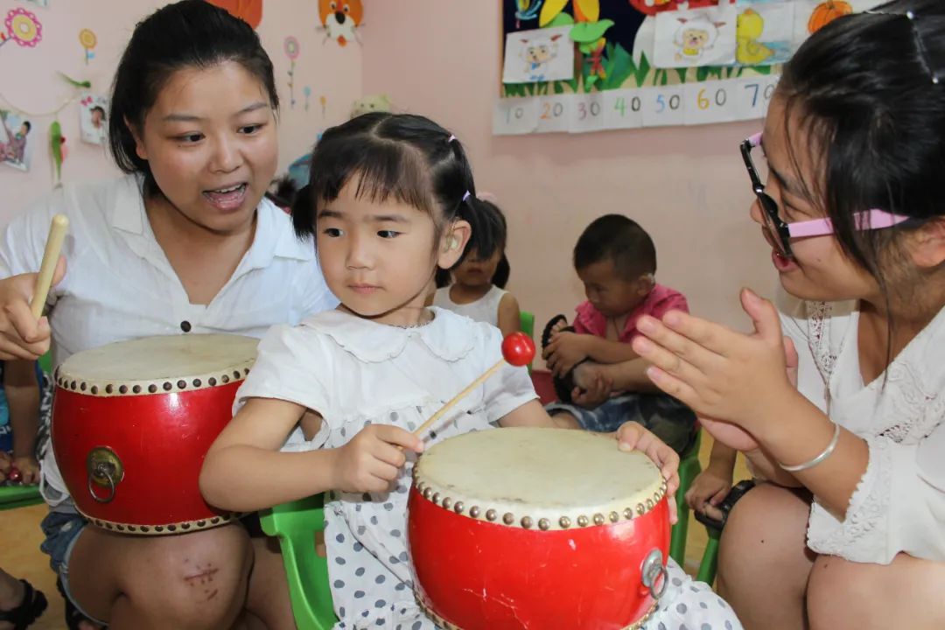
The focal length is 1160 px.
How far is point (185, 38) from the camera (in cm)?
130.8
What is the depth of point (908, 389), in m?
1.123
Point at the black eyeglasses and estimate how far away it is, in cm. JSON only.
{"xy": [809, 226], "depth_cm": 103.2}
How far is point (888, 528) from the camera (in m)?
1.050
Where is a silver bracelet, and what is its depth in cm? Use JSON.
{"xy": [818, 457], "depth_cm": 104.2}
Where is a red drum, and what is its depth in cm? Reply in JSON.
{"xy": [146, 427], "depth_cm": 115.7}
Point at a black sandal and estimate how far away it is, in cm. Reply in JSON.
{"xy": [568, 378], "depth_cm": 189.5}
